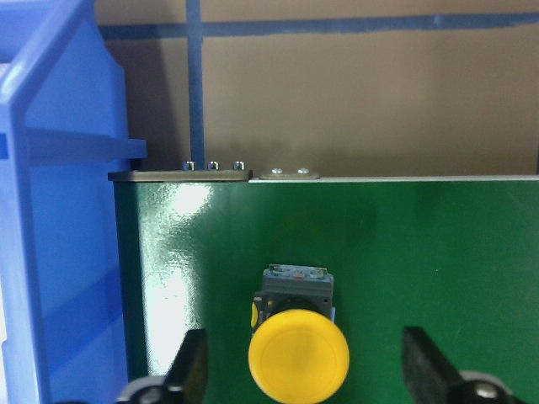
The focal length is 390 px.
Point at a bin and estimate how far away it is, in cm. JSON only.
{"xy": [62, 103], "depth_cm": 18.8}
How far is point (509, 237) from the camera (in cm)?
21.1
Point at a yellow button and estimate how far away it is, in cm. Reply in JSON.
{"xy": [298, 349], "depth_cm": 16.4}
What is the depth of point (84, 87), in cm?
21.4
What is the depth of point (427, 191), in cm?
20.8
